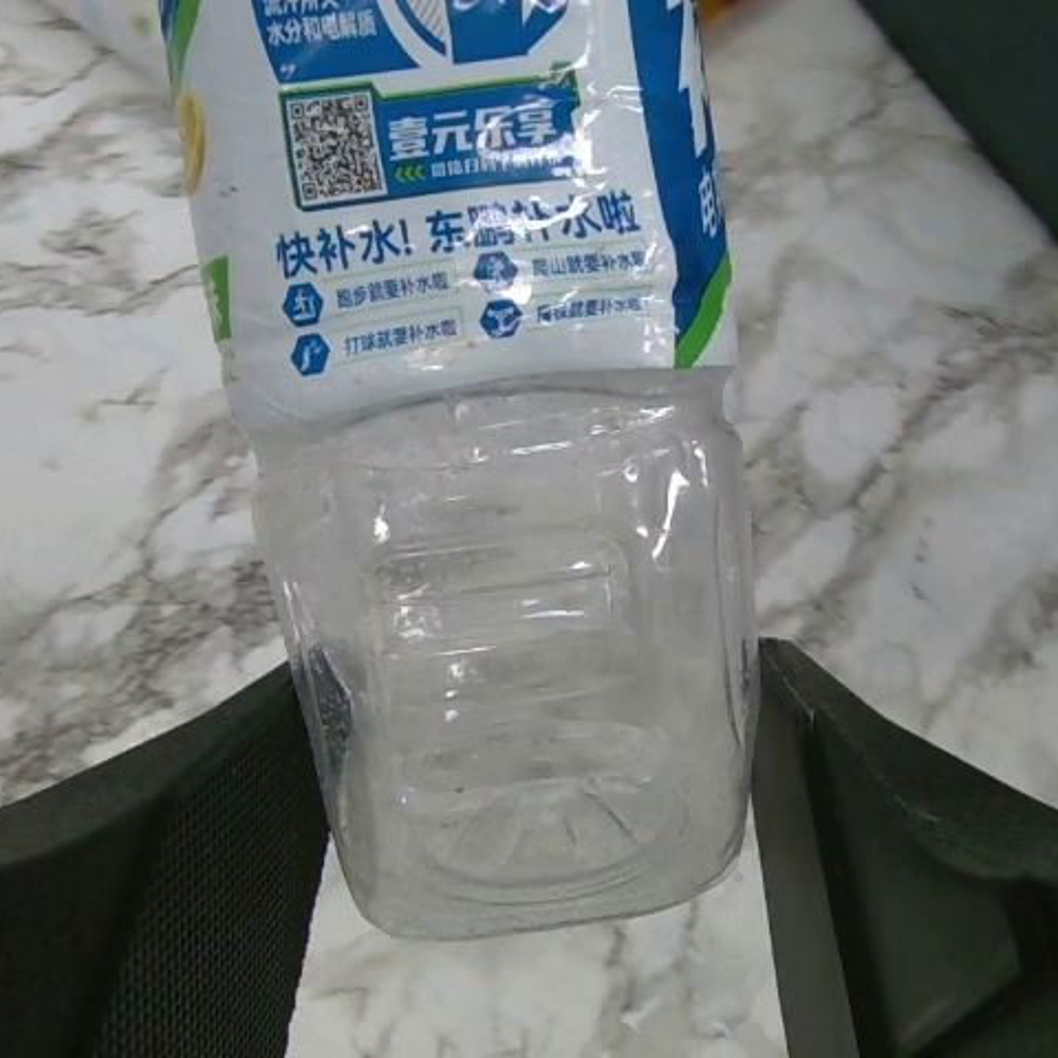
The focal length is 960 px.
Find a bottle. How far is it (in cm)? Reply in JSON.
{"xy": [450, 148], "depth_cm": 10.2}
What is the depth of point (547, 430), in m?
0.11
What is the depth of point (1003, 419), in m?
0.50
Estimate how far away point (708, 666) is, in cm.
12.5
